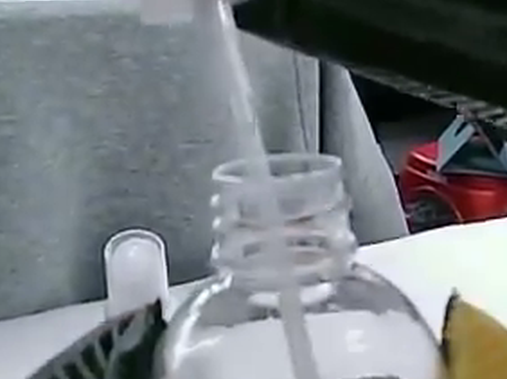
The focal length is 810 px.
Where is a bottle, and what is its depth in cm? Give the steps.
Location: (225, 361)
Edge pixels: (157, 368), (443, 368)
Apparent size = 443 - 157 = 286 px
Real size ≈ 3.9 cm
Distance from the camera = focal length × real size / apparent size = 810 × 3.9 / 286 = 11.0 cm
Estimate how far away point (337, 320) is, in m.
0.106
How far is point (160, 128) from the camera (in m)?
0.521
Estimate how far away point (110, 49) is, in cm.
49.7
